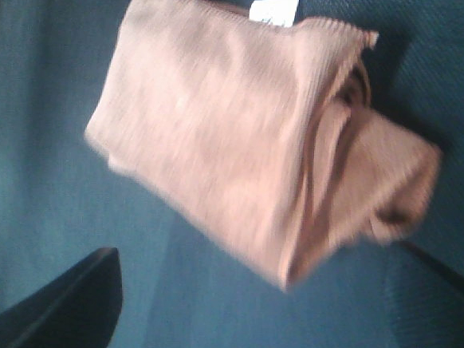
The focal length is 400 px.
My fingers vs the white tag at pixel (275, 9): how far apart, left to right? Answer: right 1.5 centimetres
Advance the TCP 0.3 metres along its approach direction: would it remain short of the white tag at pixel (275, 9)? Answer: no
